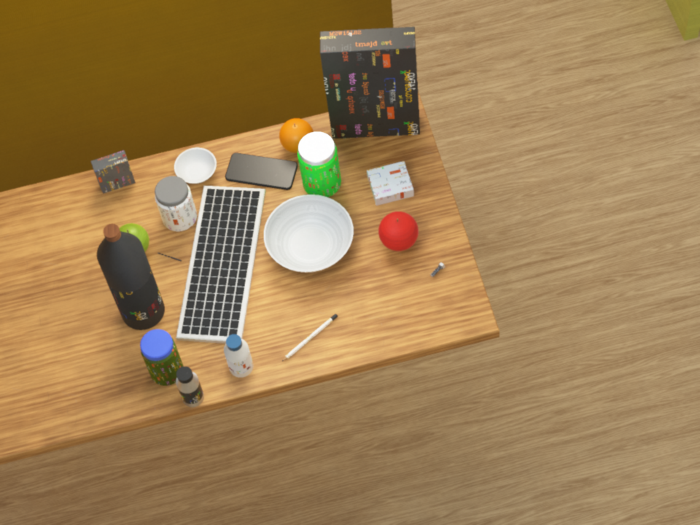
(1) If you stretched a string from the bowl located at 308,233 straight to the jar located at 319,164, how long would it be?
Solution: 0.15 m.
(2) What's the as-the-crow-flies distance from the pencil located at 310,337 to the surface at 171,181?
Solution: 0.43 m.
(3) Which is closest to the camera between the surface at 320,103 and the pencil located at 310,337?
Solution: The pencil located at 310,337.
